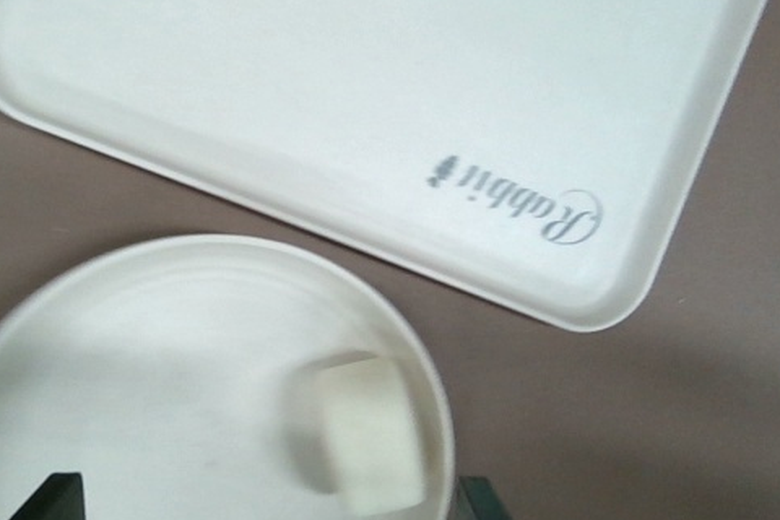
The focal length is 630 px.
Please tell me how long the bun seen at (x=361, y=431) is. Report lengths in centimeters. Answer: Approximately 6.1 cm.
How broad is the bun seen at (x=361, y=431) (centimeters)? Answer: Approximately 4.0 cm.
